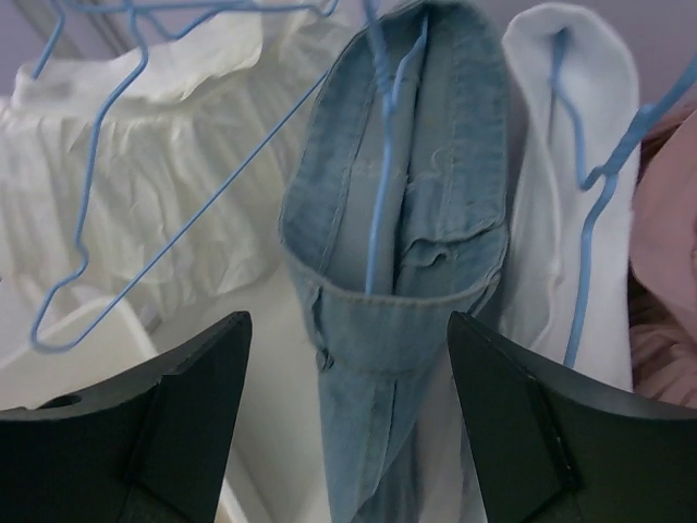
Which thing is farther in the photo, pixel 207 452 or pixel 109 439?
pixel 207 452

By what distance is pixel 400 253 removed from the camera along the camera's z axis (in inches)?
11.37

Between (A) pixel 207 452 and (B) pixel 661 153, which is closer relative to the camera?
(A) pixel 207 452

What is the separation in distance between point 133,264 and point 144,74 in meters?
0.19

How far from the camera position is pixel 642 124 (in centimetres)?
12.4

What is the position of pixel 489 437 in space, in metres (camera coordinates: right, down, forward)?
(0.034, 0.043, 0.107)

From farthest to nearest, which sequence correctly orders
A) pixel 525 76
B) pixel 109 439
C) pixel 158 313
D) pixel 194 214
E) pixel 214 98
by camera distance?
pixel 158 313
pixel 194 214
pixel 214 98
pixel 525 76
pixel 109 439

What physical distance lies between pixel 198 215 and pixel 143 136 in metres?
0.10

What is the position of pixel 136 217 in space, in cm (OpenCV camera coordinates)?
(-21.5, -4.9, 42.1)

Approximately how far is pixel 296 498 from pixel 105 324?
0.31 metres

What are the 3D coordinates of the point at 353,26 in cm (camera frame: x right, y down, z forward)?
(0.1, -21.4, 37.8)

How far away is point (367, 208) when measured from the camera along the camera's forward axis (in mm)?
296

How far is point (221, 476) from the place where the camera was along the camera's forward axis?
118mm

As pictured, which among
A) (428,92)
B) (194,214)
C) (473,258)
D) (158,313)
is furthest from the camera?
(158,313)

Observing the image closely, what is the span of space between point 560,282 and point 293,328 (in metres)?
0.46

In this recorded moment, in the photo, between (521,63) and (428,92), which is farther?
(428,92)

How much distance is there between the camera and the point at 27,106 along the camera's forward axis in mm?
327

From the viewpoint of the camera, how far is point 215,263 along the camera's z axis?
1.804 ft

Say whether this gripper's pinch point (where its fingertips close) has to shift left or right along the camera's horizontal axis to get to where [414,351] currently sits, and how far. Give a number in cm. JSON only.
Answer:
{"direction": "right", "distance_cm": 3.1}

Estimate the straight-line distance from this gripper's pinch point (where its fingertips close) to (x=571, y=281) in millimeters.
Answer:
117

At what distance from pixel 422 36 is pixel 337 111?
0.276 feet

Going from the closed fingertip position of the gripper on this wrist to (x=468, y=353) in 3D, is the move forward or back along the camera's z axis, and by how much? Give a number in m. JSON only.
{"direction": "back", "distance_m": 0.024}

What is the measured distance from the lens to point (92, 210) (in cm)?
39.3

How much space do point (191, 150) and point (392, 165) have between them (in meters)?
0.21

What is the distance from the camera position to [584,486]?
64 mm

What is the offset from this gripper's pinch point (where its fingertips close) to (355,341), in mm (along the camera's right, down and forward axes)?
(3, 16, 54)

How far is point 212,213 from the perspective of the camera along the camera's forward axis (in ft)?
1.51
